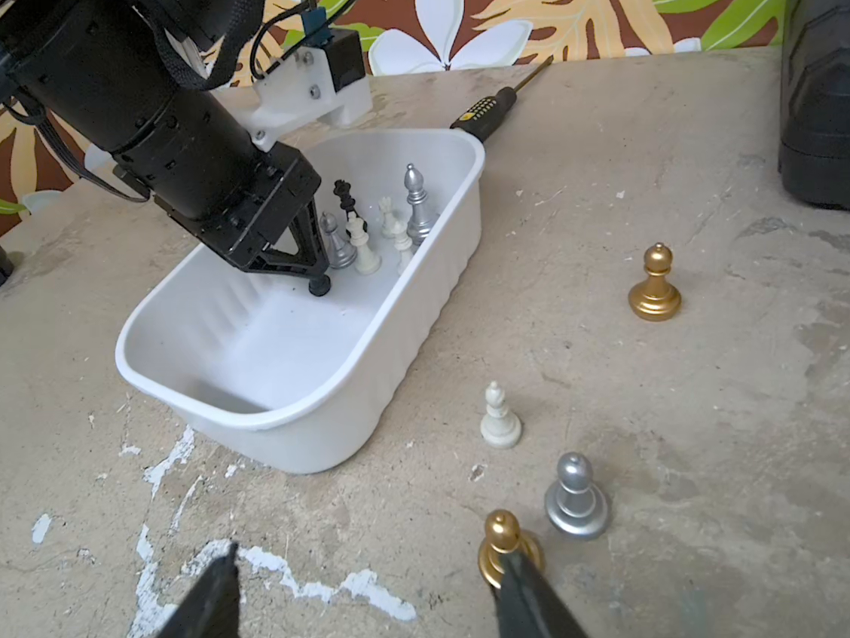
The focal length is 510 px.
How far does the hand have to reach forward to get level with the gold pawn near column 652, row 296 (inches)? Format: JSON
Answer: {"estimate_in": 7.3}
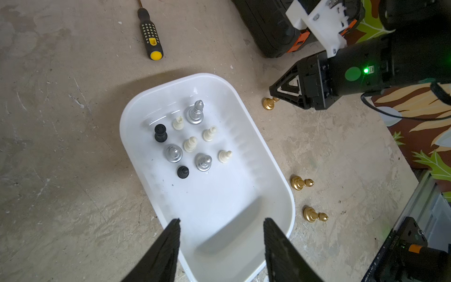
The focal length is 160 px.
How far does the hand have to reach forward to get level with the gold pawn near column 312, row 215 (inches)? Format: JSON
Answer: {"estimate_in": 5.4}
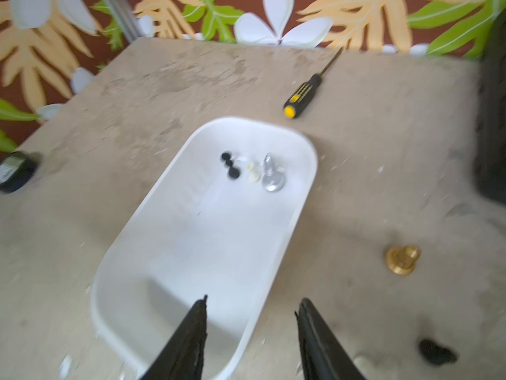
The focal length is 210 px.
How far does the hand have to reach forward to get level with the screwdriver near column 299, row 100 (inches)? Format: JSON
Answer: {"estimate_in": 11.0}
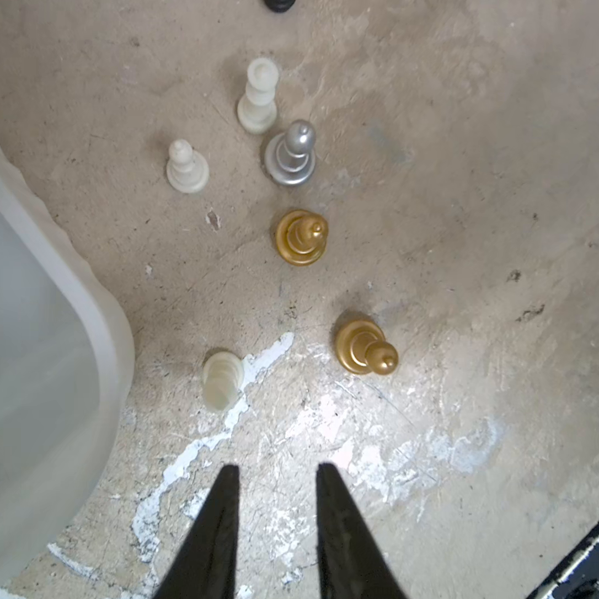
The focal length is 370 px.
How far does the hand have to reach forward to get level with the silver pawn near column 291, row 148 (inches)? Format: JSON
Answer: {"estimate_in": 3.8}
